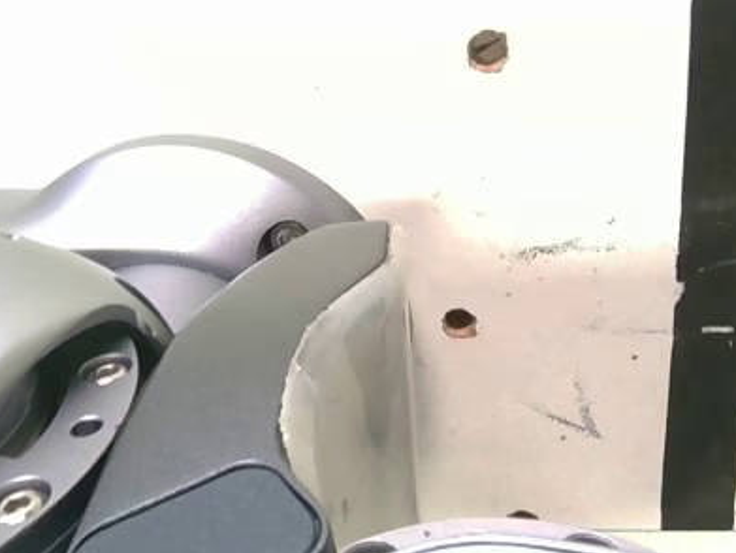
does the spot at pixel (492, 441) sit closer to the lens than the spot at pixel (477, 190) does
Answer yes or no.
No
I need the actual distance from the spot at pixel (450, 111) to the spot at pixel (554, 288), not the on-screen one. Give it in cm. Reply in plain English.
Best guess: 5.0 cm.
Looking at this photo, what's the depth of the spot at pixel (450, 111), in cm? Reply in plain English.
Somewhere near 16.2 cm.
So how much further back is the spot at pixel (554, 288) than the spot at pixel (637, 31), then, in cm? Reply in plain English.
2.9 cm more distance.
